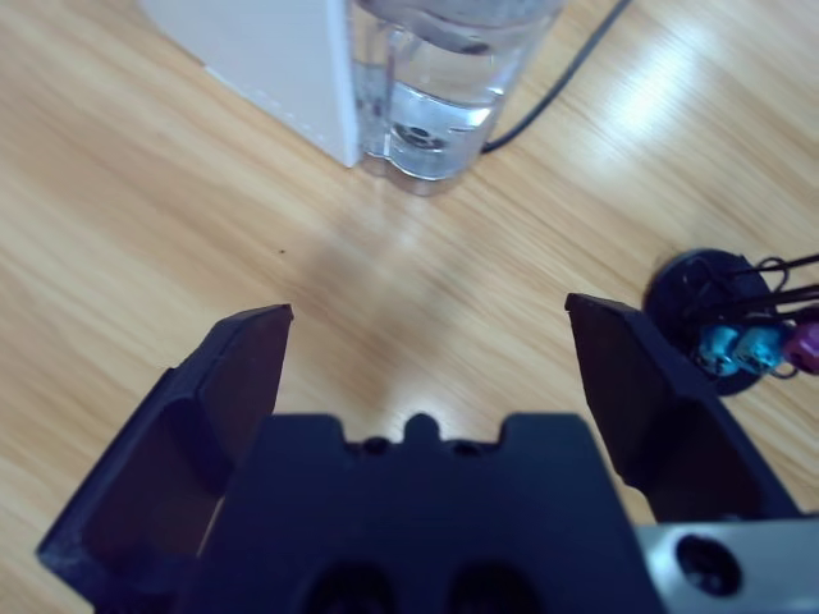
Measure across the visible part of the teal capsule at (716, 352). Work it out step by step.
Actual span ≈ 3.3 cm
Edges: (716, 375), (718, 325)
Span in the image = sqrt((718 - 716)^2 + (375 - 325)^2) = 50 px
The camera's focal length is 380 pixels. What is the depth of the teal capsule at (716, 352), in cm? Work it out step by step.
Distance from the camera = focal length * actual span / span in the image = 380 * 3.3 / 50 = 25.1 cm
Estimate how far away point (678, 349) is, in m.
0.271
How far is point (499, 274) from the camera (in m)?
0.272
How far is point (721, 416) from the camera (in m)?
0.067
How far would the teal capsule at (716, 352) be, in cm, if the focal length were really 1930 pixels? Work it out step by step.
Distance from the camera = focal length * actual span / span in the image = 1930 * 3.3 / 50 = 127.4 cm
